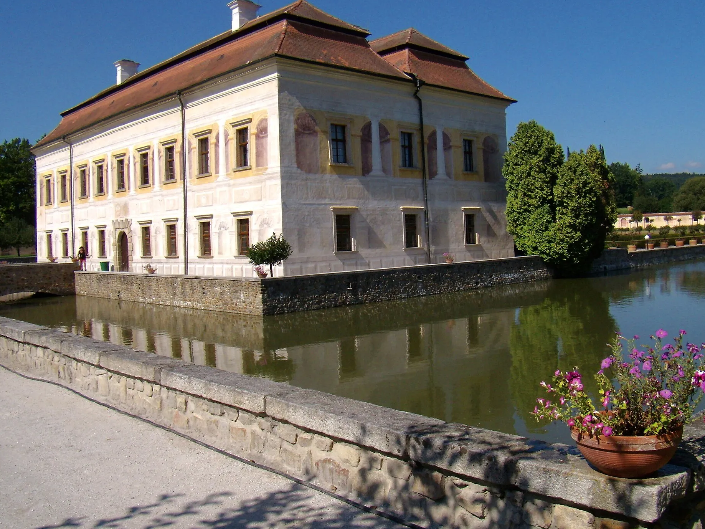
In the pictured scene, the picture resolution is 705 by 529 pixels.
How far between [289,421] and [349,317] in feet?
46.9

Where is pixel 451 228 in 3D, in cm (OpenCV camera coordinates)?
(441, -161, 2939)

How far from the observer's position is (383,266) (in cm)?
2658

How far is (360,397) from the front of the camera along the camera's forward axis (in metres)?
10.0

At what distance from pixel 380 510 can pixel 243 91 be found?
22.1 m

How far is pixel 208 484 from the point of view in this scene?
507 centimetres

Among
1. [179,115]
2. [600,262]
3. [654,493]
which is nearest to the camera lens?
[654,493]

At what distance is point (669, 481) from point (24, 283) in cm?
3178

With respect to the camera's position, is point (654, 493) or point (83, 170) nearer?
point (654, 493)

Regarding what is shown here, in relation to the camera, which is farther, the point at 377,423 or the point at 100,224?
the point at 100,224

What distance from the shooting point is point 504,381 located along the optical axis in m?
10.7

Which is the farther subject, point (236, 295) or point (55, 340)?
point (236, 295)

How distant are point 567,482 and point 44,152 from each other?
4237 centimetres

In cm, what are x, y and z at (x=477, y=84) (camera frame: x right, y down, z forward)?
(596, -861, 3167)

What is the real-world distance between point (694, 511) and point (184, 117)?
2662 centimetres

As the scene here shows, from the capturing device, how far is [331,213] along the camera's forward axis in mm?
24726

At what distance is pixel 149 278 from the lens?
2519 centimetres

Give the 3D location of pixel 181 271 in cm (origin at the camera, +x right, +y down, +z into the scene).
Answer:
(-727, 32, 2806)

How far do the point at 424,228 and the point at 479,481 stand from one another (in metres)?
24.5

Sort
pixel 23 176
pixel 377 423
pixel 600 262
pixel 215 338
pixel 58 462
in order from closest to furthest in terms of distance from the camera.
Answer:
1. pixel 377 423
2. pixel 58 462
3. pixel 215 338
4. pixel 600 262
5. pixel 23 176

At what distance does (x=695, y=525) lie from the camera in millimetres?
3674

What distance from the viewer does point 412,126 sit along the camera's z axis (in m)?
28.0

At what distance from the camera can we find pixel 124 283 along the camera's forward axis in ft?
87.8
